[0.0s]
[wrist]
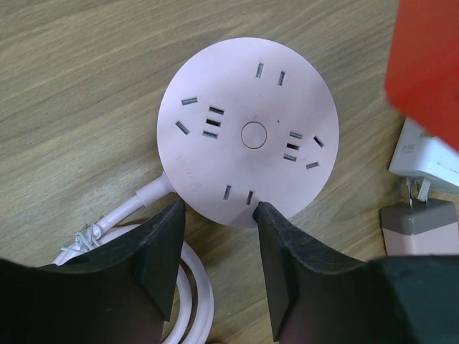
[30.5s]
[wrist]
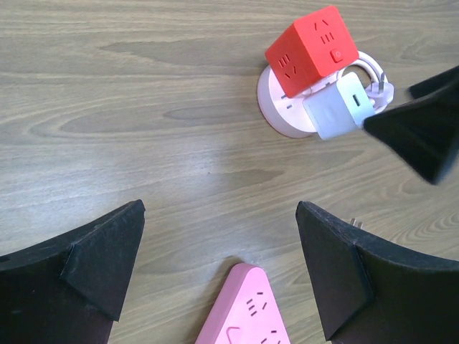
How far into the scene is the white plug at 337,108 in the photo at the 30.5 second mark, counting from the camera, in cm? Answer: The white plug at 337,108 in the photo at the 30.5 second mark is at a depth of 28.1 cm.
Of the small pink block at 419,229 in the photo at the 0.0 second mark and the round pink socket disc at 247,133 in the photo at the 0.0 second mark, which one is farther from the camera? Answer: When the round pink socket disc at 247,133 in the photo at the 0.0 second mark and the small pink block at 419,229 in the photo at the 0.0 second mark are compared by camera distance, the farther is the small pink block.
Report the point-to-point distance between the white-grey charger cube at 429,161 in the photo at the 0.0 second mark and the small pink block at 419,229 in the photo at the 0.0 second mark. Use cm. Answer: The straight-line distance between the white-grey charger cube at 429,161 in the photo at the 0.0 second mark and the small pink block at 419,229 in the photo at the 0.0 second mark is 4.3 cm.
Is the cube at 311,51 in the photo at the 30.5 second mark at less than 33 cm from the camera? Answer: Yes
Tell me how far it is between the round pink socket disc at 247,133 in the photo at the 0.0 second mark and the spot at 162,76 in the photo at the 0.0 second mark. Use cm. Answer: The 3D distance between the round pink socket disc at 247,133 in the photo at the 0.0 second mark and the spot at 162,76 in the photo at the 0.0 second mark comes to 6.5 cm.
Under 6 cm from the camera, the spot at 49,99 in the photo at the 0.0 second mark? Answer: No
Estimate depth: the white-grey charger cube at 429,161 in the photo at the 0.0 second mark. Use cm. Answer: The z-distance from the camera to the white-grey charger cube at 429,161 in the photo at the 0.0 second mark is 17.0 cm.
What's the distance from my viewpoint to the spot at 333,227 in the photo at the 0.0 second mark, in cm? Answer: Measured from the camera, the spot at 333,227 in the photo at the 0.0 second mark is 19.2 cm away.
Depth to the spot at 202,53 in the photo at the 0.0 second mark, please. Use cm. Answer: The distance between the camera and the spot at 202,53 in the photo at the 0.0 second mark comes out to 13.9 cm.
